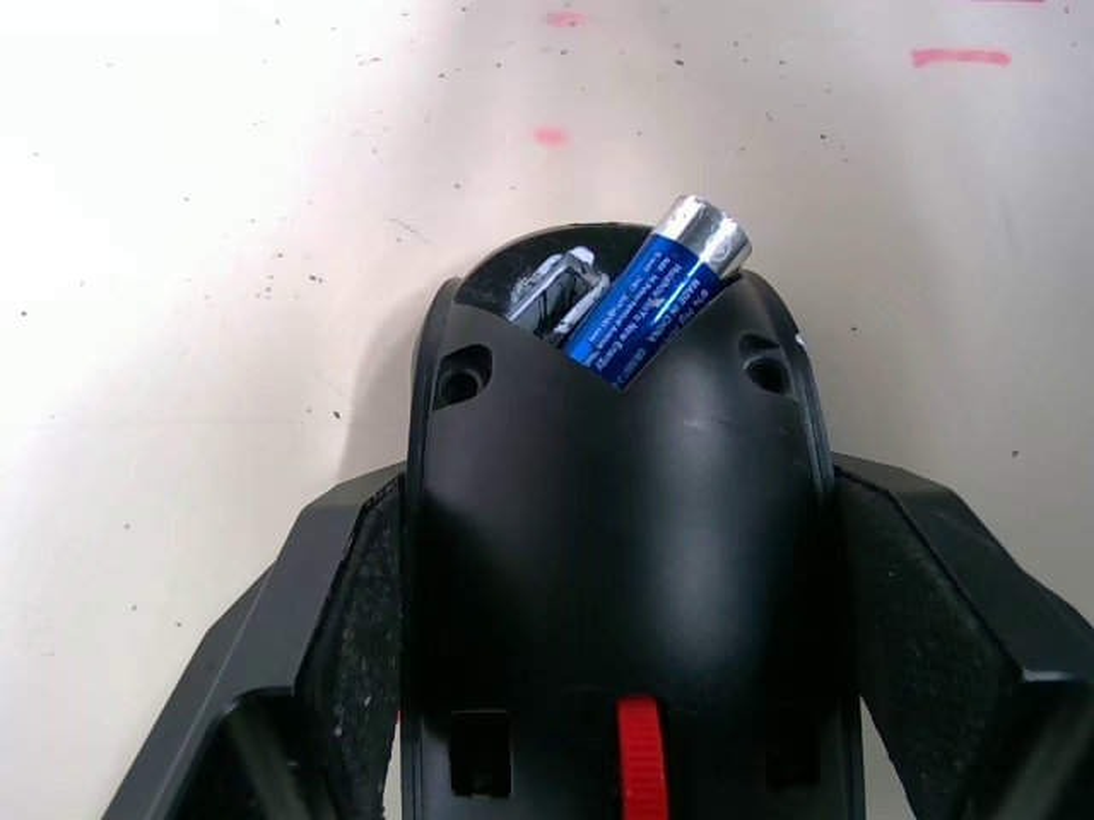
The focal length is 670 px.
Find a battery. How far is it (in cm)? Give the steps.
Pixel: (696, 248)
Opposite edges: (627, 268), (689, 318)
Size in the image = √((689 − 627)² + (318 − 268)²) = 80 px
True size ≈ 1.1 cm
Distance = focal length × true size ÷ size in the image = 670 × 1.1 ÷ 80 = 9.2 cm
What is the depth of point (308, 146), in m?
0.14
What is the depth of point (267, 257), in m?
0.13
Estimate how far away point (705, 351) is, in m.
0.09
